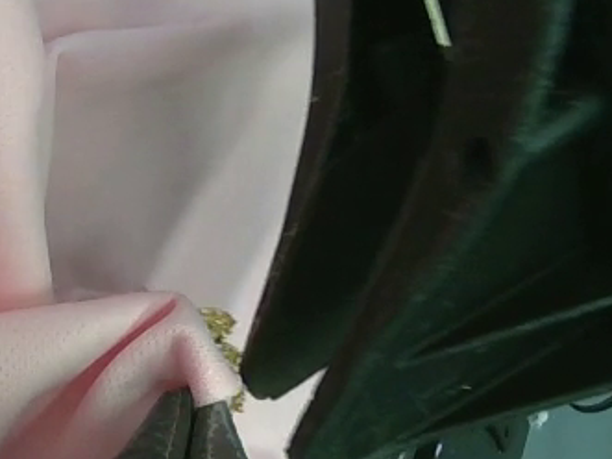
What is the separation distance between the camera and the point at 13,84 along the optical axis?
0.476ft

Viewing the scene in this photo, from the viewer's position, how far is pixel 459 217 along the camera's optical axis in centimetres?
12.4

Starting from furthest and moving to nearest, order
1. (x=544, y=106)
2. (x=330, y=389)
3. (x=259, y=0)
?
(x=259, y=0), (x=330, y=389), (x=544, y=106)

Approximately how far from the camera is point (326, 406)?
145mm

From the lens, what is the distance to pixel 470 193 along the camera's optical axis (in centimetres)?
12.3

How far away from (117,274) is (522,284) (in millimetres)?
112

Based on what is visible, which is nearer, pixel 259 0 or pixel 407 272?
pixel 407 272

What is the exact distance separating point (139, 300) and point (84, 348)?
16 mm

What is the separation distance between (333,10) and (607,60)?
62mm

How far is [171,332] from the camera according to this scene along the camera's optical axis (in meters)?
0.142

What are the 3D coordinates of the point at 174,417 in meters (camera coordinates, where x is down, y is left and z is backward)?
(0.033, 0.023, -0.123)

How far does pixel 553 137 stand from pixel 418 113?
5.1cm

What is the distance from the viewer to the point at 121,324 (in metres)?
0.140

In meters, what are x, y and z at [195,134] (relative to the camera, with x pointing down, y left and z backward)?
(-0.030, 0.036, -0.233)

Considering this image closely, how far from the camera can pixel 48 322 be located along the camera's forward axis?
0.436 feet

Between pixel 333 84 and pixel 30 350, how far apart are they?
3.34 inches

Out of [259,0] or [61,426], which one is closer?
[61,426]

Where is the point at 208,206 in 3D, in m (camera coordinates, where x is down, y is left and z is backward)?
(-0.007, 0.033, -0.238)

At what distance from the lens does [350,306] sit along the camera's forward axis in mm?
180

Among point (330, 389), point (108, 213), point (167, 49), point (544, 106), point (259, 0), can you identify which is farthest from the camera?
point (259, 0)

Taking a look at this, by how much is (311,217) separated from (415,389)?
0.045 meters

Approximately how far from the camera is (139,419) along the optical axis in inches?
5.46

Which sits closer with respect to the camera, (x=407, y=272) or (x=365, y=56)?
(x=407, y=272)
